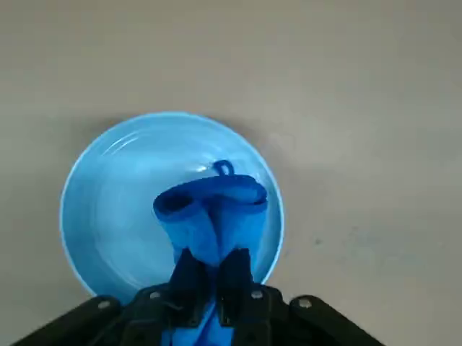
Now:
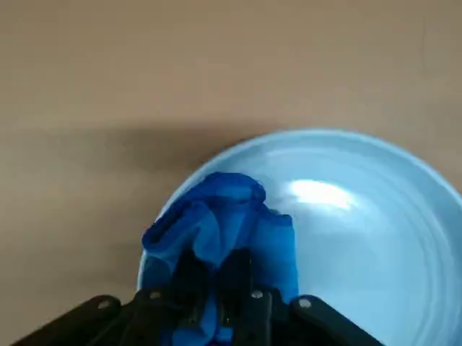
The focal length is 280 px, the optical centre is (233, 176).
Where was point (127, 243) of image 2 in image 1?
[58, 182]
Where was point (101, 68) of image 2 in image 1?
[46, 58]
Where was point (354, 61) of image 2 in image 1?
[218, 73]
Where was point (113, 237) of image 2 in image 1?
[49, 177]
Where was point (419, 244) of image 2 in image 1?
hidden
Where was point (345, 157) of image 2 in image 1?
[203, 134]
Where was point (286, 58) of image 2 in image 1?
[174, 66]
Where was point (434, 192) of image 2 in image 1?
[254, 160]
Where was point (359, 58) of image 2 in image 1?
[221, 71]
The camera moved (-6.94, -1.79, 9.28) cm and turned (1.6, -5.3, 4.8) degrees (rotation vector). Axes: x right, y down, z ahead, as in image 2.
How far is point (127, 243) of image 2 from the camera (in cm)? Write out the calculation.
Match in image 1: (58, 182)
Lens distortion: small
Corrected for the turn = (58, 182) rotated by (-1.6, 5.3, -4.8) degrees = (93, 202)
Shift in y = 202 - 243 = -41 px
Pixels from centre = 202 - 176 = 26 px
Depth = (focal length × move down - pixels from centre × move ahead) / shift = (280 × (-1.79) - 26 × 9.28) / (-41) = (-501.2 - 241.28) / (-41) = -742.48 / (-41) = 18.1 cm
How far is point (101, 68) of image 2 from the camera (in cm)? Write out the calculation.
Match in image 1: (46, 58)
Lens distortion: small
Corrected for the turn = (46, 58) rotated by (-1.6, 5.3, -4.8) degrees = (75, 87)
Shift in x = 75 - 101 = -26 px
Pixels from centre = 75 - 233 = -158 px
Depth = (focal length × move right - pixels from centre × move ahead) / shift = (280 × (-6.94) - (-158) × 9.28) / (-26) = (-1943.2 - (-1466.24)) / (-26) = -476.96 / (-26) = 18.3 cm
